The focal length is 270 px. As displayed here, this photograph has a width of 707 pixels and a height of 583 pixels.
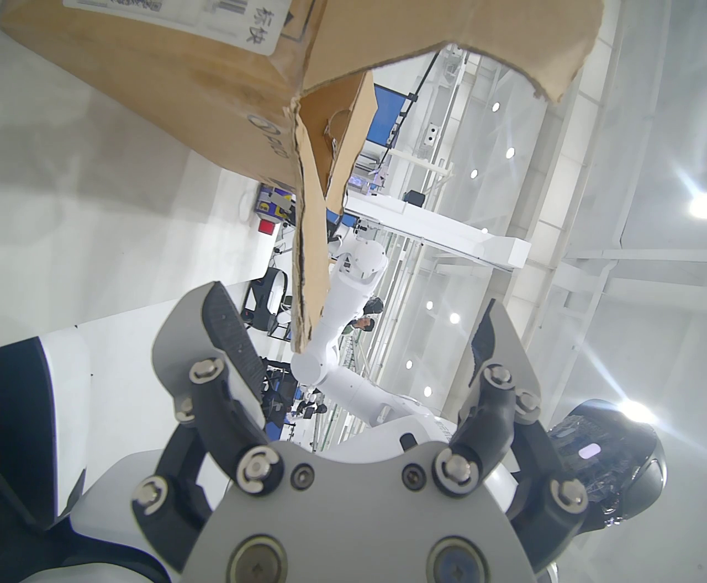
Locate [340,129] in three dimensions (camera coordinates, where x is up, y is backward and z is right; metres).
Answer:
(0.249, -0.400, -0.032)

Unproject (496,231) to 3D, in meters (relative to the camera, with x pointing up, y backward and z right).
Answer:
(1.265, -5.490, 2.837)

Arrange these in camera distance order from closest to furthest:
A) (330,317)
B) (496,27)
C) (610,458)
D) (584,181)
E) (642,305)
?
(496,27) → (610,458) → (330,317) → (642,305) → (584,181)

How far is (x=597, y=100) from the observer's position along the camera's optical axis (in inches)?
171.17

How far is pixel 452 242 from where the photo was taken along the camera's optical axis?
5867mm

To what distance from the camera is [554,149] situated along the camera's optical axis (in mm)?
4875

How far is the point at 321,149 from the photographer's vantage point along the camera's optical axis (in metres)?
0.401

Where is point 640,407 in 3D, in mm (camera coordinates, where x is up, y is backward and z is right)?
(-1622, -3345, 3898)

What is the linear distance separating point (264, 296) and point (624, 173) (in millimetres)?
5807

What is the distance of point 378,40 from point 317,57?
0.127 feet

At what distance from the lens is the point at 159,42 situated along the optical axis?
10.6 centimetres

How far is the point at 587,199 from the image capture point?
4657 mm

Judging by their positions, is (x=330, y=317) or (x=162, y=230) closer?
(x=162, y=230)

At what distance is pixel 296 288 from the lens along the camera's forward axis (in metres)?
0.131

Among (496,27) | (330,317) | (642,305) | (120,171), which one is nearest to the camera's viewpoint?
(496,27)

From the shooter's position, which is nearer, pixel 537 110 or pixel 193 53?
pixel 193 53

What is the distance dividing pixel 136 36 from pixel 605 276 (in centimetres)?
580.7

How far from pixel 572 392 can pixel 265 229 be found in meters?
5.764

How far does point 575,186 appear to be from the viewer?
4756mm

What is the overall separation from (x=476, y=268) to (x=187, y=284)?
253.11 inches

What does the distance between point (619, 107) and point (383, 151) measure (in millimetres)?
4106

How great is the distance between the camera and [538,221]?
4.942 metres

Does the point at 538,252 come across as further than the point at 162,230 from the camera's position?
Yes
